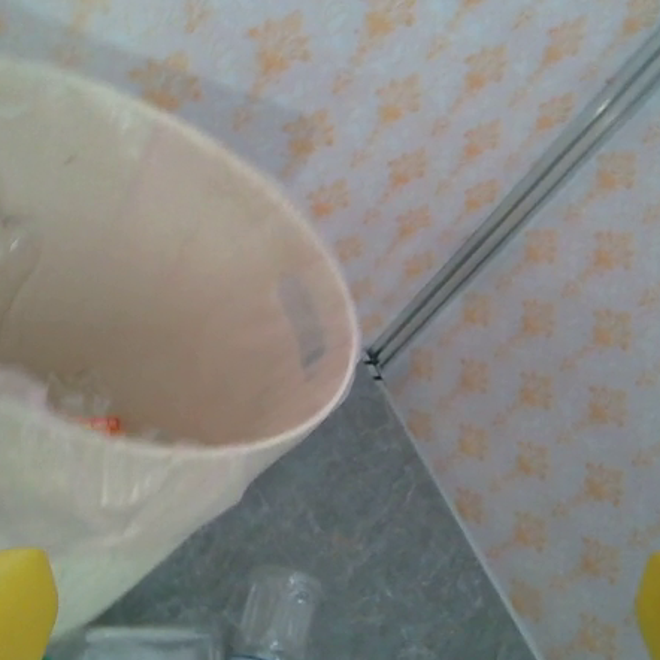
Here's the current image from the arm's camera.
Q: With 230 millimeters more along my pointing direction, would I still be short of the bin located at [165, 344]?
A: Yes
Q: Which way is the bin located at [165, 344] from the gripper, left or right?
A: left
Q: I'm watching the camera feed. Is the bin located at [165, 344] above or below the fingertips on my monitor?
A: Above
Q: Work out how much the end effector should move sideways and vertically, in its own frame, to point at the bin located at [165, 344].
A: 142 millimeters left, then 118 millimeters down
